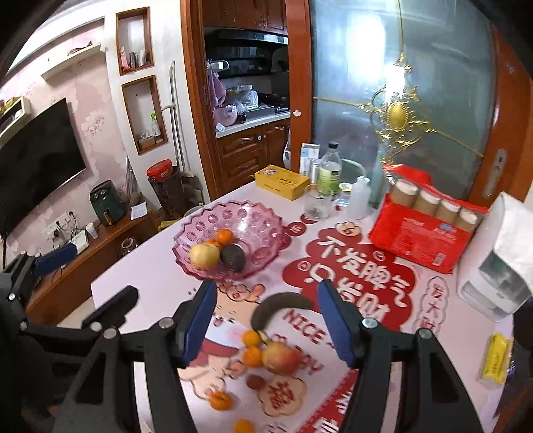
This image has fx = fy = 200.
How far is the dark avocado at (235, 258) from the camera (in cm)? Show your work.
Real size ≈ 5.9 cm
Endpoints: (220, 258), (246, 258)
Apparent size = 246 − 220 = 26 px
Distance = focal length × real size ÷ apparent size = 200 × 5.9 ÷ 26 = 45.4 cm
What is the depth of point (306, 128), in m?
0.675
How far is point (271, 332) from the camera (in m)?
0.364
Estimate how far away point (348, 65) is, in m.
0.447
